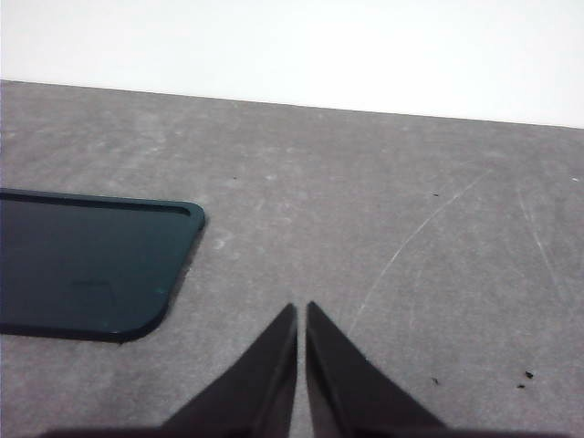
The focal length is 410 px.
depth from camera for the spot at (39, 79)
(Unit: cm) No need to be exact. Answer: approximately 70 centimeters
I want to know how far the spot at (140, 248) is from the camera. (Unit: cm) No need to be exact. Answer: approximately 33 centimeters
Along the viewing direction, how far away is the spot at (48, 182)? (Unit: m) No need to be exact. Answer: approximately 0.42 meters
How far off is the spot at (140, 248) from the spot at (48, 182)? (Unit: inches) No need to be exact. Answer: approximately 6 inches
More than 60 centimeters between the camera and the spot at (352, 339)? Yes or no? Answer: no
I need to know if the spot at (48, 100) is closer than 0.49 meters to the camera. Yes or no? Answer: no
